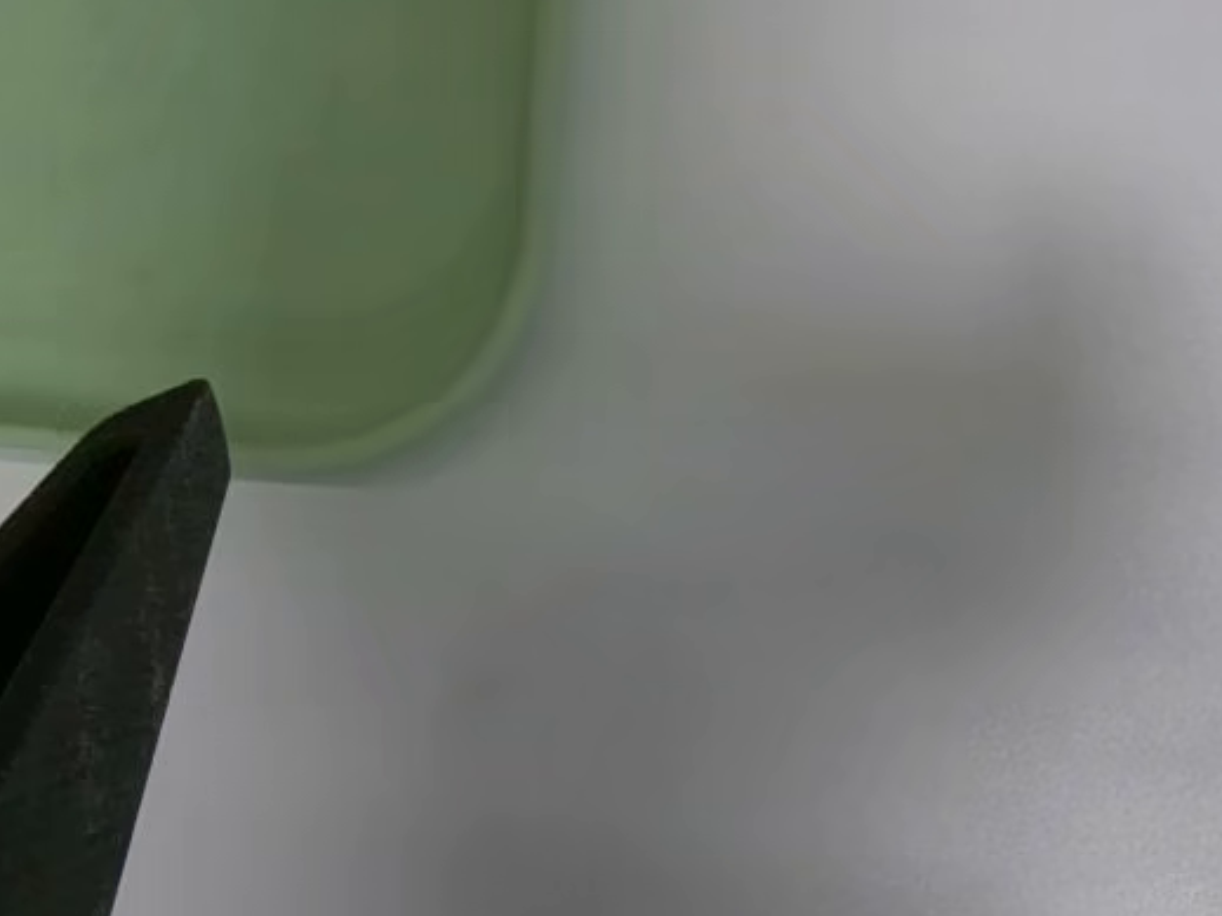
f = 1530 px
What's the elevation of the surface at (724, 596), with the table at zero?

0.000m

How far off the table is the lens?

0.211m

